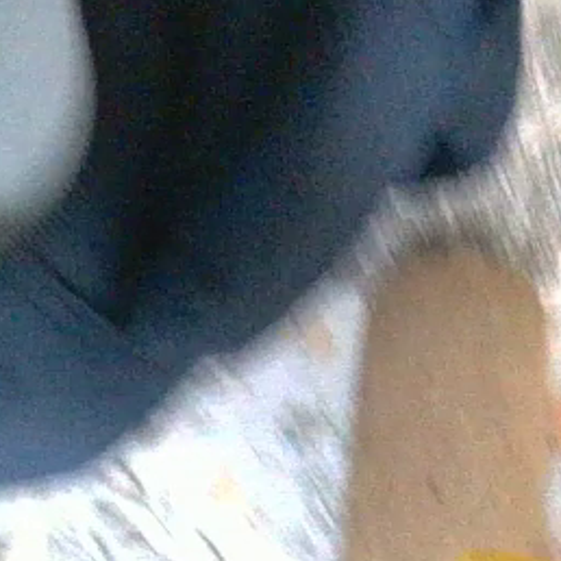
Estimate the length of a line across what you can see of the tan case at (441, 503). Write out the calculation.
Actual size ≈ 6.4 cm
Opposite edges: (346, 493), (547, 514)
Apparent size = √((547 − 346)² + (514 − 493)²) = 202 px
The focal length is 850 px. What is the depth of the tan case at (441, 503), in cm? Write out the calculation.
Depth = focal length × actual size / apparent size = 850 × 6.4 / 202 = 26.9 cm
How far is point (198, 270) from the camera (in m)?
0.146
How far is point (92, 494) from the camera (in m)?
0.357
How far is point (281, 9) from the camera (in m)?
0.143
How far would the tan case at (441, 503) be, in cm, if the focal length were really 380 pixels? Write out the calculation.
Depth = focal length × actual size / apparent size = 380 × 6.4 / 202 = 12.0 cm
